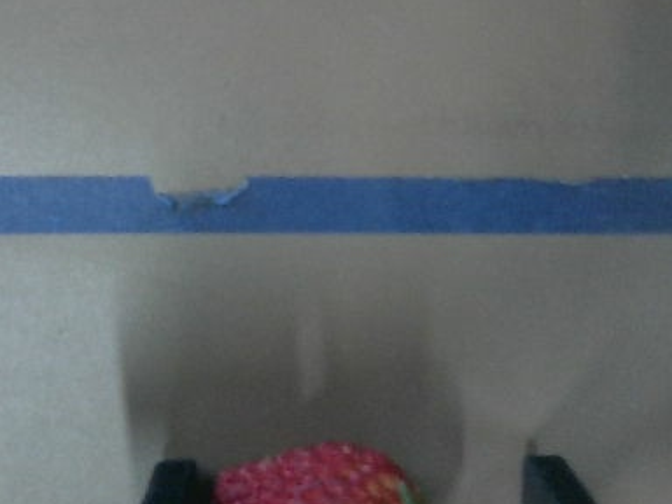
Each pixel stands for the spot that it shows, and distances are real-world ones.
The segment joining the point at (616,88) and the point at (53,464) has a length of 120 millimetres.
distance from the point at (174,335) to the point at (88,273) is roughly 18 millimetres
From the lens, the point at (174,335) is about 144 millimetres away.
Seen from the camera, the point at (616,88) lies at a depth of 138 millimetres.
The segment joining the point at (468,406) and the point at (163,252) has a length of 62 millimetres.
